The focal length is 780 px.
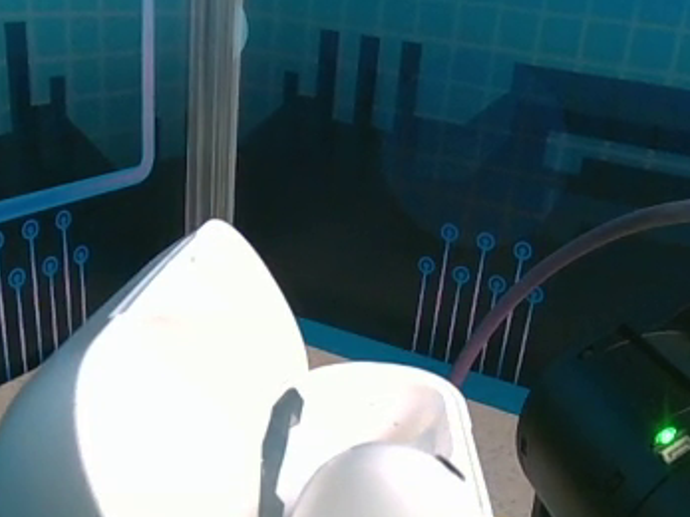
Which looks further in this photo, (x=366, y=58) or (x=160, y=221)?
(x=160, y=221)

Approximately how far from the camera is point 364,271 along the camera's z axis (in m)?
0.807

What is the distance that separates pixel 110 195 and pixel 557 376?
62.6cm

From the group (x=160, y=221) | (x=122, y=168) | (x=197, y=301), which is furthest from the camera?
(x=160, y=221)

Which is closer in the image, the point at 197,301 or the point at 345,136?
the point at 197,301

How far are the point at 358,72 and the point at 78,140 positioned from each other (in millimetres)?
266

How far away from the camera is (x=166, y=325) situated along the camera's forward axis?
0.212ft

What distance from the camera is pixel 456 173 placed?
2.394 feet

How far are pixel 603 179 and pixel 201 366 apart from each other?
2.129 ft

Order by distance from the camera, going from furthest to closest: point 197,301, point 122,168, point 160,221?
1. point 160,221
2. point 122,168
3. point 197,301

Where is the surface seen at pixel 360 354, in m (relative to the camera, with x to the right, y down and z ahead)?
(0.017, 0.099, 0.794)

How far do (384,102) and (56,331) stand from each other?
0.376 metres

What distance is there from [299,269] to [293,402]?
2.511 ft

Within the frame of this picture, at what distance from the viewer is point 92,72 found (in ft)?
2.255

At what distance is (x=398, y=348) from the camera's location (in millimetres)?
810

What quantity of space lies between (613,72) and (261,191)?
378 mm

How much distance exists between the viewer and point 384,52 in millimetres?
730

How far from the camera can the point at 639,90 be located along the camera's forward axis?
2.083 ft

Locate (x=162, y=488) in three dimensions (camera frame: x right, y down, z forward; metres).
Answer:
(-0.012, 0.015, 0.051)

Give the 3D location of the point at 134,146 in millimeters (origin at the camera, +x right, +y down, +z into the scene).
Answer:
(-204, -108, 756)

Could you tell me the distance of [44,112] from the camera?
0.652 metres

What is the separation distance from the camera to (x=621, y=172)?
0.659m

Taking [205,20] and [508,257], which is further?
[205,20]
